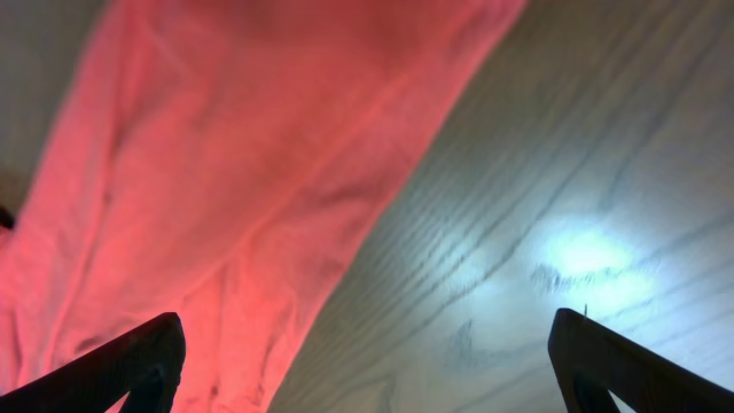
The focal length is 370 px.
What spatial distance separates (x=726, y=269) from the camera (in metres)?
0.18

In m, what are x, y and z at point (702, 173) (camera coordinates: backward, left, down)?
(-0.171, -0.157, -0.014)

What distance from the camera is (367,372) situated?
0.27 meters

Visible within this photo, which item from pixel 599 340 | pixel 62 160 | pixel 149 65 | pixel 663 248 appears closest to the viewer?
pixel 599 340

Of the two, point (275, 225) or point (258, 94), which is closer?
point (258, 94)

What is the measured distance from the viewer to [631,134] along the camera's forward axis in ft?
0.56

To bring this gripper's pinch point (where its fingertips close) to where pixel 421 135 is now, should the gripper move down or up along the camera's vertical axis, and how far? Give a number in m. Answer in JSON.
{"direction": "up", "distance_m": 0.070}

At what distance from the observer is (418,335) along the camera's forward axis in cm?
24.3

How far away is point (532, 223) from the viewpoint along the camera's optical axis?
197mm

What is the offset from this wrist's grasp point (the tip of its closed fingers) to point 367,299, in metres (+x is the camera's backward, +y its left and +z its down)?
(-0.145, -0.003, 0.026)

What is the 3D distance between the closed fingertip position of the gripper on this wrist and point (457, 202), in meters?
0.12

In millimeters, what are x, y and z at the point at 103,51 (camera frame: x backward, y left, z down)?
(-210, 148, -88)

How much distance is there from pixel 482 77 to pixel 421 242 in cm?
9.4

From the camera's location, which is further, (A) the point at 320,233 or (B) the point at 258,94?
(A) the point at 320,233

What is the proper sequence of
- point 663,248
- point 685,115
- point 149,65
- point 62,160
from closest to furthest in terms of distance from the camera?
point 685,115 < point 663,248 < point 149,65 < point 62,160

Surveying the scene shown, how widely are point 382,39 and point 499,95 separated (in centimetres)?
6.2

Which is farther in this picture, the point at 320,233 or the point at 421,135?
the point at 320,233

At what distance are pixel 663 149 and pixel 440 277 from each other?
12.6 cm

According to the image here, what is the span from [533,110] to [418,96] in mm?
55

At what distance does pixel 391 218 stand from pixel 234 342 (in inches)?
6.46

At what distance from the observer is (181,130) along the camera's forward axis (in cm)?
22.0

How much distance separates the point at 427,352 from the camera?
0.811ft

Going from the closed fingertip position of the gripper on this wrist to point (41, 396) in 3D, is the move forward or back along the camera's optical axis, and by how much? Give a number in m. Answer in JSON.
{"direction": "back", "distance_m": 0.036}

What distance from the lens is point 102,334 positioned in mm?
313

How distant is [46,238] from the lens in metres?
0.28

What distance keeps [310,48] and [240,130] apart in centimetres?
6.2

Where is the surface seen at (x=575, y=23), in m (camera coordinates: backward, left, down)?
(-0.158, -0.091, -0.078)
